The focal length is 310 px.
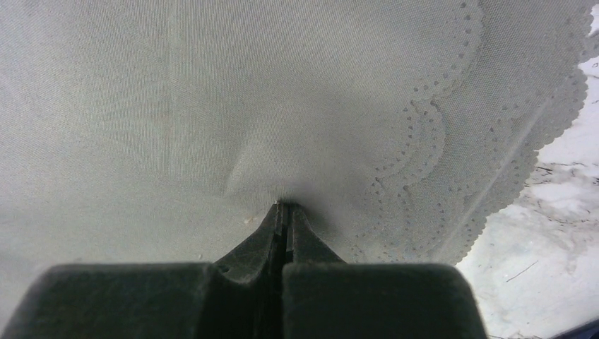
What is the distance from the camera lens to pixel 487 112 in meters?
0.121

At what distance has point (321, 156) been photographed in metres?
0.139

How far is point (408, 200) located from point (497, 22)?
0.079 meters

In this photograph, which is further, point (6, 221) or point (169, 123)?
point (6, 221)

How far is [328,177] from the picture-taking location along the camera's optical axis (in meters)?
0.144

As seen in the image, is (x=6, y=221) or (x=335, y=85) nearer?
(x=335, y=85)

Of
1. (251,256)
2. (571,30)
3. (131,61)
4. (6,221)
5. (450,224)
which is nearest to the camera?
(251,256)

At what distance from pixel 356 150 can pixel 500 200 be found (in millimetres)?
71

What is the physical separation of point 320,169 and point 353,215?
0.031 m

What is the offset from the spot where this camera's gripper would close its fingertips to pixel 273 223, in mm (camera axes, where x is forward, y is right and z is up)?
(-37, -5, 0)

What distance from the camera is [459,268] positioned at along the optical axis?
16.5 centimetres

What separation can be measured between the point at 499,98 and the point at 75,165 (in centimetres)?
19.8

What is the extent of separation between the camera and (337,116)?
12.9cm

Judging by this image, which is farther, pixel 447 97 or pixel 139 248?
pixel 139 248

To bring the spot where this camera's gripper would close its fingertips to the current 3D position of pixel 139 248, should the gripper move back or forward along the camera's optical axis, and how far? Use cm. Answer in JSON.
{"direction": "forward", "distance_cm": 2.9}

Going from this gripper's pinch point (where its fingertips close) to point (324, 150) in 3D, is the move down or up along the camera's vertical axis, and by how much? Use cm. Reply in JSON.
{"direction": "up", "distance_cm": 2.8}

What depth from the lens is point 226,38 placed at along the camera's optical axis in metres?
0.117

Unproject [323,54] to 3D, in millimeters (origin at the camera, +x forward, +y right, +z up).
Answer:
(116, 8, 44)

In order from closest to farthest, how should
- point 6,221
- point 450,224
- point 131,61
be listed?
1. point 131,61
2. point 450,224
3. point 6,221

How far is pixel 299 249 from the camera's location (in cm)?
8.7

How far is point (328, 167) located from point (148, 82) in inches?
3.39

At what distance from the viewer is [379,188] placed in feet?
0.472

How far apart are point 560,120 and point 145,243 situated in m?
0.209

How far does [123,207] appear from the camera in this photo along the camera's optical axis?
0.544 feet

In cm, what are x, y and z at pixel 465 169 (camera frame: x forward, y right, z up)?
(13.3, 7.1, 0.1)

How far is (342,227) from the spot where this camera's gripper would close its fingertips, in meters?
0.029

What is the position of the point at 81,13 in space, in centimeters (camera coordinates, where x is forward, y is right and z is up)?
(11.8, -8.6, 6.2)
